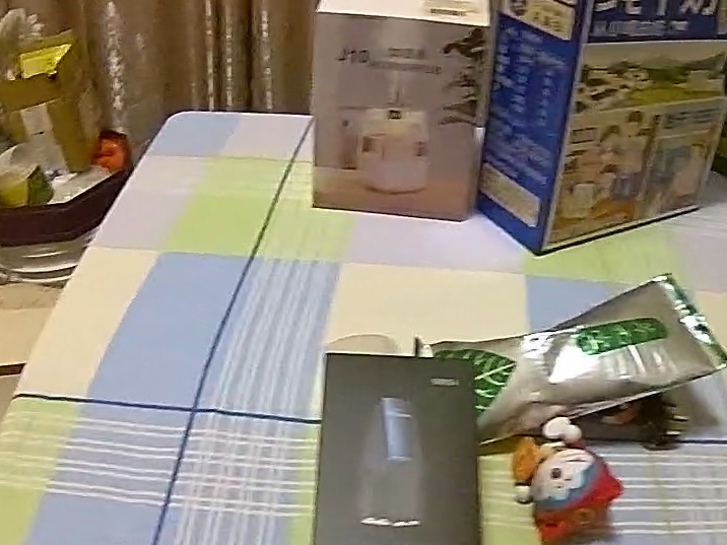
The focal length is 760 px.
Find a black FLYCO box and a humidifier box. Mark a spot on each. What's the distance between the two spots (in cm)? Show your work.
Black FLYCO box: at (398, 467), depth ≈ 35.8 cm
Humidifier box: at (398, 64), depth ≈ 55.2 cm
Difference in the image plane ≈ 28.3 cm
Depth difference = 55.2 − 35.8 = 19.4 cm
Distance = √(difference in the image plane² + depth difference²) = √(28.3² + 19.4²) = 34.3 cm
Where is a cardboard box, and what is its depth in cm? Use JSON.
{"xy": [623, 18], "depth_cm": 49.6}
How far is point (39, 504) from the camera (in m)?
0.395
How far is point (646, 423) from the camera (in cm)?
45.9
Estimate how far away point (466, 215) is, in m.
0.642
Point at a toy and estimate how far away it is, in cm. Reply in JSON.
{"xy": [567, 485], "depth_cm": 38.5}
